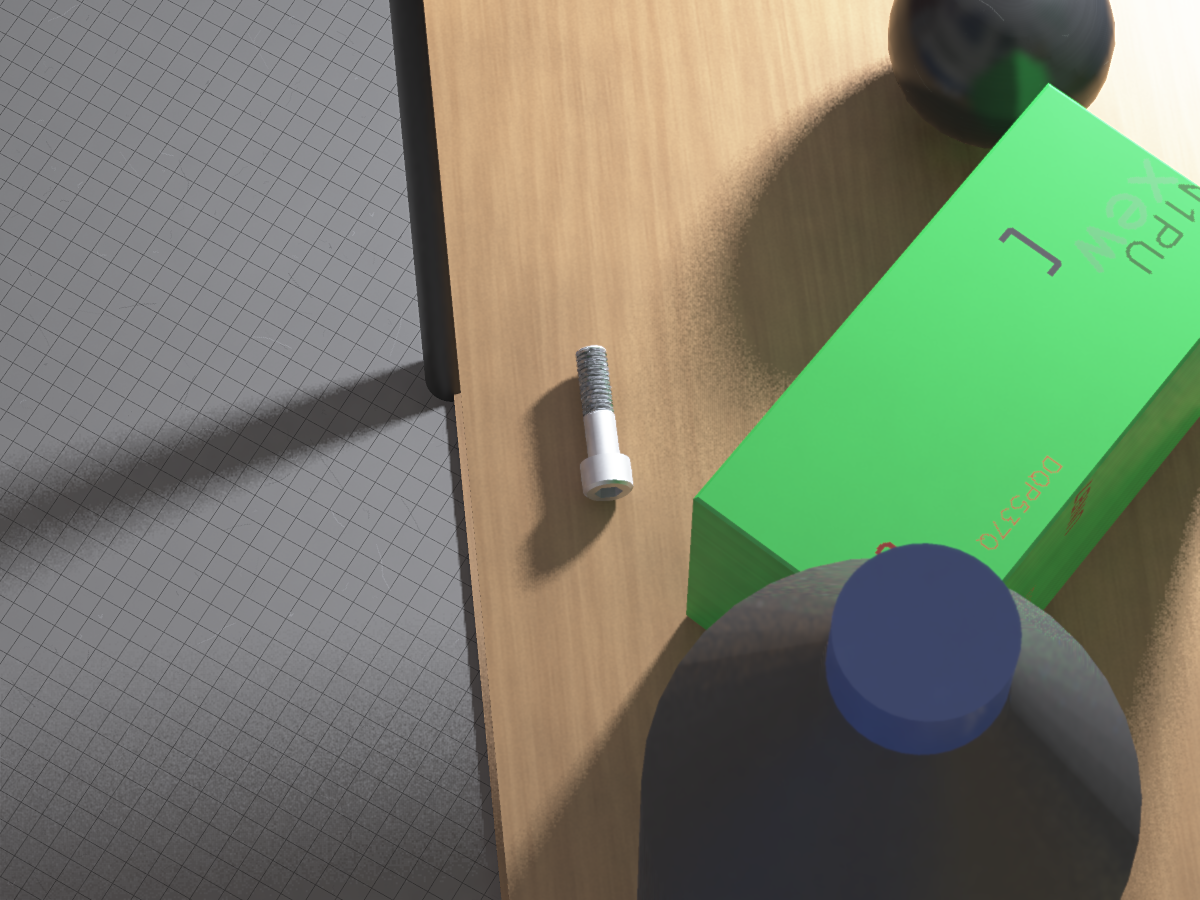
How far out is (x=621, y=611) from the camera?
94.8 centimetres

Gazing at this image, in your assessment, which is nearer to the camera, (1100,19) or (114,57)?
(1100,19)

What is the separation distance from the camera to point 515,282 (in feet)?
3.23

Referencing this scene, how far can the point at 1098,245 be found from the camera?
904mm

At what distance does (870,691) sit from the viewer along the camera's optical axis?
61.0cm

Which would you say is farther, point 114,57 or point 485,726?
point 114,57

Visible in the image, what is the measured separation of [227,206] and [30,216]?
6.7 cm

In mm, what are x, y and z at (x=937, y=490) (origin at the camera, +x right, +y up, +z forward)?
(76, -9, 880)

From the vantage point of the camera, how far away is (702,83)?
3.301ft

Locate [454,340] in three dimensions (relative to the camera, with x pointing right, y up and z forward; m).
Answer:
(-0.047, 0.035, 1.265)

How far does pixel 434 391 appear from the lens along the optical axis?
1306 millimetres

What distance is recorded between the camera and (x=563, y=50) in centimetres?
101.0

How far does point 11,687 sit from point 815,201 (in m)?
0.40

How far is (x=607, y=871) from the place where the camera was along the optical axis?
3.025 ft

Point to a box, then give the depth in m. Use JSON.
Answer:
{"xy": [983, 378], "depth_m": 0.891}

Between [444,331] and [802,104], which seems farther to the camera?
[444,331]

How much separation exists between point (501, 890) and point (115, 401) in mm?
216
